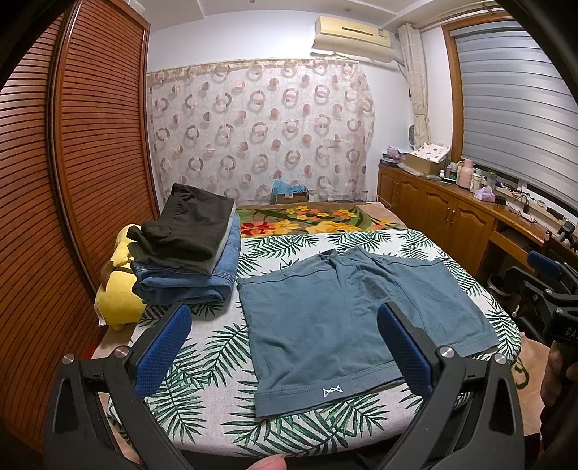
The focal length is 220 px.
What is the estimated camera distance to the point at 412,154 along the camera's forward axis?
168.1 centimetres

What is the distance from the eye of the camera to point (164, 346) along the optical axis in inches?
3.05

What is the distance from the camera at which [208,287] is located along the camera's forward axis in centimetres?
30.4

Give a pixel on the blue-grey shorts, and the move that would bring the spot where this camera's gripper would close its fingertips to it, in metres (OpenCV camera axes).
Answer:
(346, 325), offset (0.089, 0.081, 0.160)

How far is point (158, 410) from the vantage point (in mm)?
169

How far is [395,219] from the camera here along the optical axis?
135.0 centimetres

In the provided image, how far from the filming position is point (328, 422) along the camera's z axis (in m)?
0.172

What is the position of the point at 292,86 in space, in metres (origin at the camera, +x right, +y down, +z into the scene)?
(0.086, -1.456, 1.723)

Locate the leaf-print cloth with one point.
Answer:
(202, 361)

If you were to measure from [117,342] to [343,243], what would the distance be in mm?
687

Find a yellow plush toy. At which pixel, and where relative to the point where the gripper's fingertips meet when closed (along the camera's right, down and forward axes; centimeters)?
(119, 299), offset (-41.3, 10.9, 31.2)

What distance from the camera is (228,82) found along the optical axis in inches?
64.06

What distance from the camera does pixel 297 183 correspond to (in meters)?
2.159

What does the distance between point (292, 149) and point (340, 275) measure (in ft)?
6.159

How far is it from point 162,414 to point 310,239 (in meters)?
0.455

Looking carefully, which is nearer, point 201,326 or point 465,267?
point 201,326

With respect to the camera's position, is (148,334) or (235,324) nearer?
(148,334)

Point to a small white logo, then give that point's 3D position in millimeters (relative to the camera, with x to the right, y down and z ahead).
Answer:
(332, 389), at (54, 161, 204)

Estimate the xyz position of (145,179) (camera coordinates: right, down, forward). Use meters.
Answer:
(-0.756, -0.348, 1.025)

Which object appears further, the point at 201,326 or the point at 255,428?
the point at 201,326

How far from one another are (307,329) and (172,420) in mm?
211
